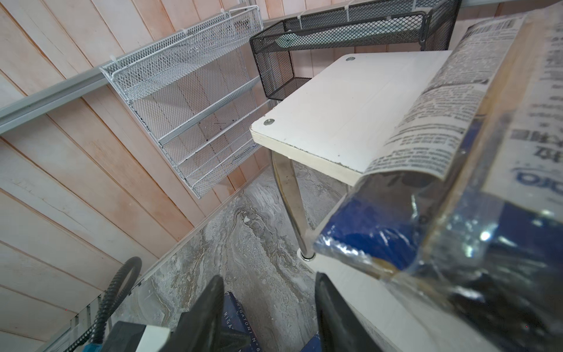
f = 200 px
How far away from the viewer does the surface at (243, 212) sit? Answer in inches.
23.9
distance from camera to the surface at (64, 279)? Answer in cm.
48.7
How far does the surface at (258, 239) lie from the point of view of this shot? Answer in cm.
52.5
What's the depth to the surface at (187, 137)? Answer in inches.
21.3
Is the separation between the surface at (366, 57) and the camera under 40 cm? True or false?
true
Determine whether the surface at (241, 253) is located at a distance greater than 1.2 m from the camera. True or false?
false
